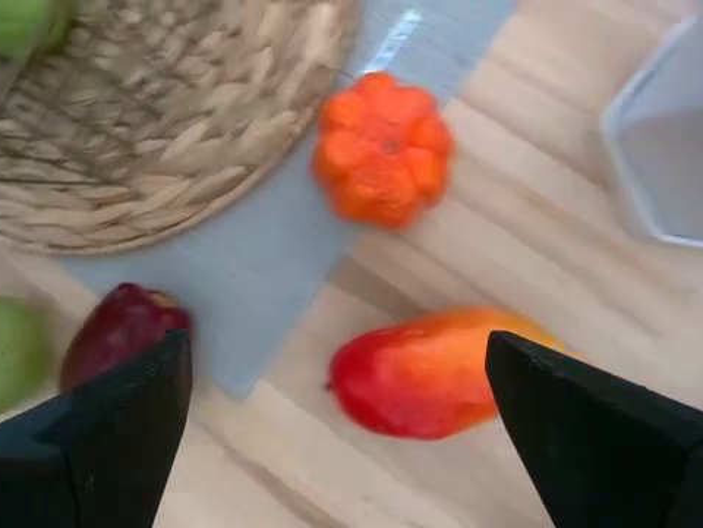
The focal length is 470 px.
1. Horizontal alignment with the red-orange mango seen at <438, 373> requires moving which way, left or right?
right
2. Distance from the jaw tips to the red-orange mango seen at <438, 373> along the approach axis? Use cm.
10.0
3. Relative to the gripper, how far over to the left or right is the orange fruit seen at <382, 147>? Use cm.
2.9 right
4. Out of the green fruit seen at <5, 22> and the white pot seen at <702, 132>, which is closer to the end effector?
white pot
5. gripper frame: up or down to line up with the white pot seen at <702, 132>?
up
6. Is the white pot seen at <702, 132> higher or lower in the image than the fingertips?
higher
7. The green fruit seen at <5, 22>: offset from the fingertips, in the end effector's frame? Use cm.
17.7 left, 9.2 up and 19.8 forward
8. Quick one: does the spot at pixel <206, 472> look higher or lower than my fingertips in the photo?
lower
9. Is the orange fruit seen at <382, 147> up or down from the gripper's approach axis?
up
